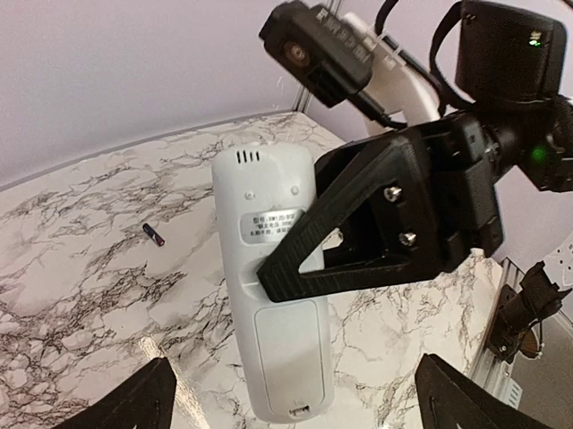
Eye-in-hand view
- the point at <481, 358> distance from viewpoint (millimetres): 392
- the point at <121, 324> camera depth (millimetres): 298
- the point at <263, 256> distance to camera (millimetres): 121
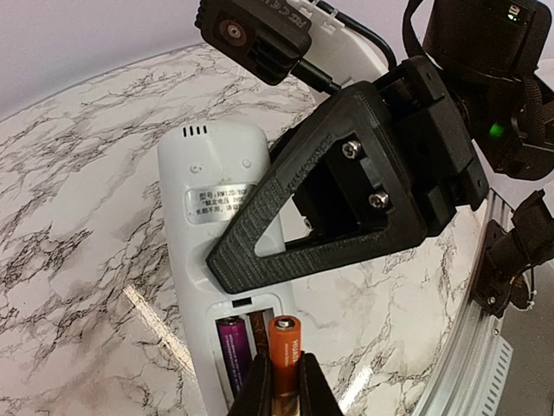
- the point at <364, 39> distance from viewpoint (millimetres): 115
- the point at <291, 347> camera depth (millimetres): 82
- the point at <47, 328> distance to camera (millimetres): 202
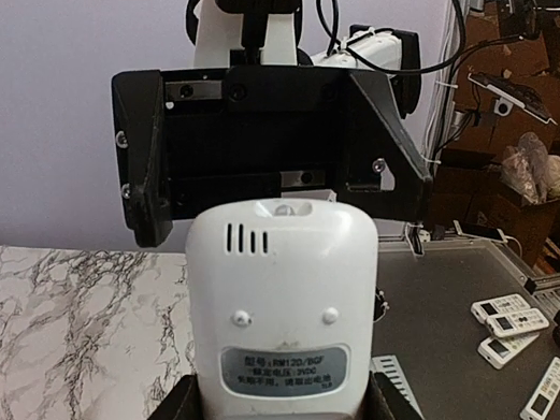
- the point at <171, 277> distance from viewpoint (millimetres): 625
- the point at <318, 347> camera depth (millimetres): 73
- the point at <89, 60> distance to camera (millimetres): 552
